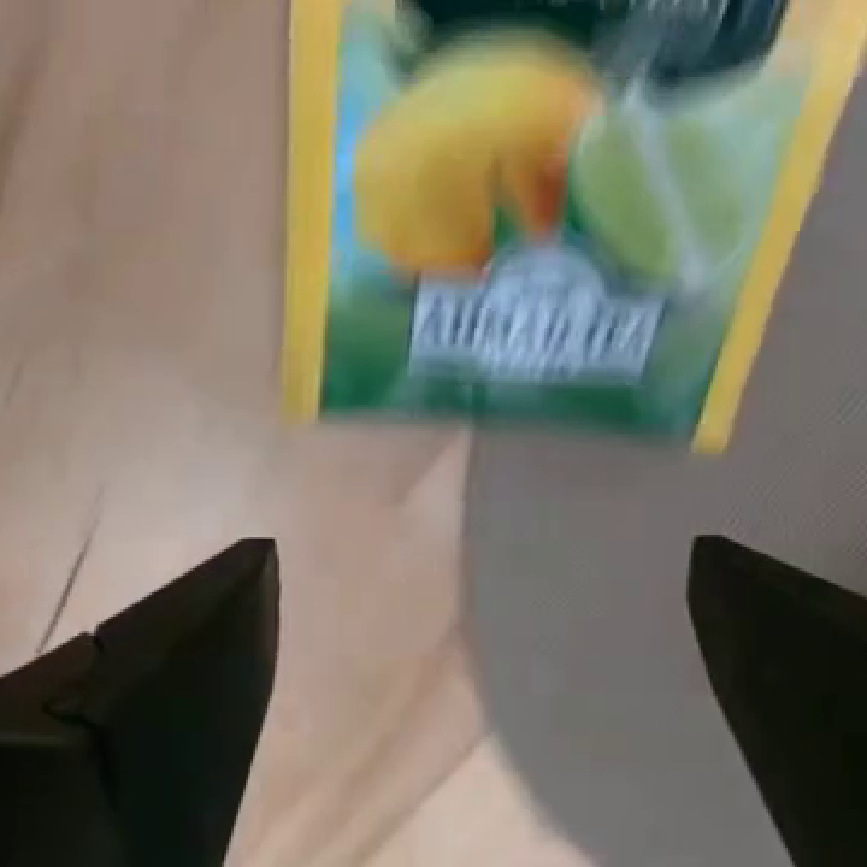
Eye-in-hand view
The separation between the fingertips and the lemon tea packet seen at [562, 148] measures 57 millimeters.
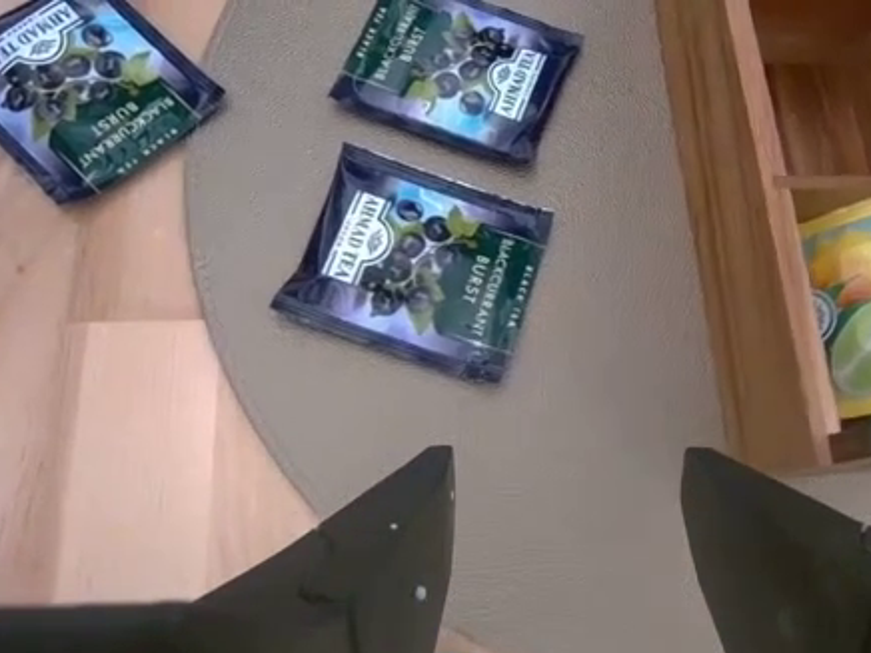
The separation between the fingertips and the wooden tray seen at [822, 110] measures 209 millimeters.
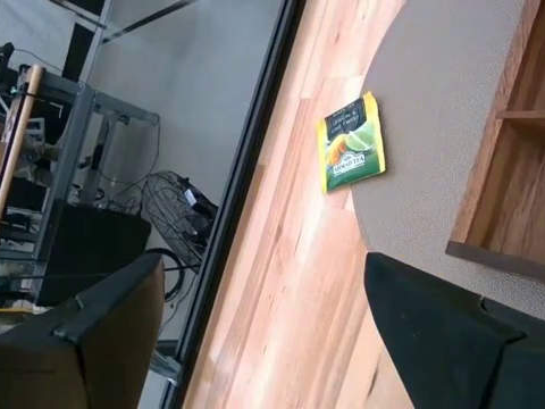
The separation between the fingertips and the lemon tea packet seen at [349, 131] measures 251 millimeters.
